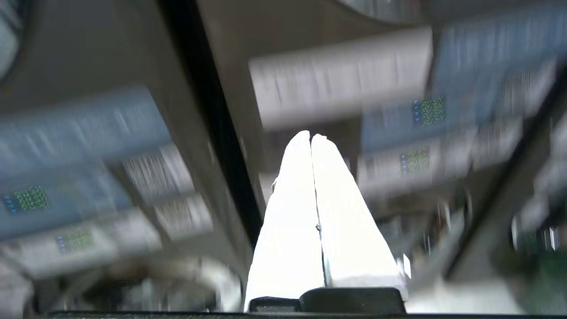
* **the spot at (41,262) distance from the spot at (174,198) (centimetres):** 31
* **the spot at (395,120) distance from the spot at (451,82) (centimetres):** 11
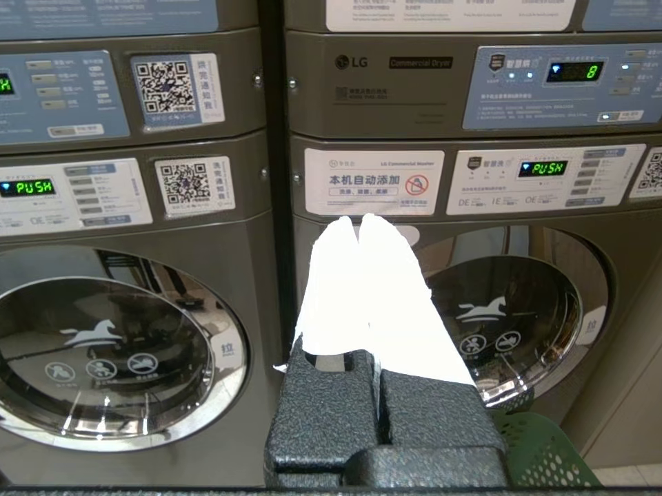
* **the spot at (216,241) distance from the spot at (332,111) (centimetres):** 27
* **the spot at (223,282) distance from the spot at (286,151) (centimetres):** 24
